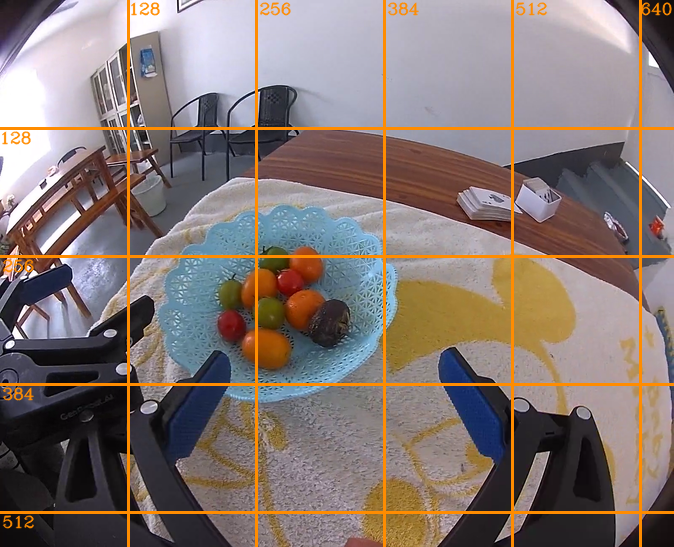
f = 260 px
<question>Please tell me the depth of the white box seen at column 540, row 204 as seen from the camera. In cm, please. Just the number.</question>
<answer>37.2</answer>
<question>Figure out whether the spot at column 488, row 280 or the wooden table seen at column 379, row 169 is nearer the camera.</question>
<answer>spot at column 488, row 280</answer>
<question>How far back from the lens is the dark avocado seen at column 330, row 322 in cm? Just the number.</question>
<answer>20.2</answer>
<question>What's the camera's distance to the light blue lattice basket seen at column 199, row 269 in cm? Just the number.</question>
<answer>24.8</answer>
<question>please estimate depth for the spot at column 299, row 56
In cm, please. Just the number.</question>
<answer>143.5</answer>
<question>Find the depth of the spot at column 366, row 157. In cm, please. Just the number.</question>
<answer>52.3</answer>
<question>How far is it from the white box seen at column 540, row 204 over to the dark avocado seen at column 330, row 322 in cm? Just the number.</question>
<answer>47.1</answer>
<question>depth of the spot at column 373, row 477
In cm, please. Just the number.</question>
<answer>15.3</answer>
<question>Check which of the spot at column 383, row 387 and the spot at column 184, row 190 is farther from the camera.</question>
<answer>spot at column 184, row 190</answer>
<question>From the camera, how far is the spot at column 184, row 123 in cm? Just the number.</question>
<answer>224.5</answer>
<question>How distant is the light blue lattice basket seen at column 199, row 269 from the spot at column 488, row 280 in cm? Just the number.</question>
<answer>33.9</answer>
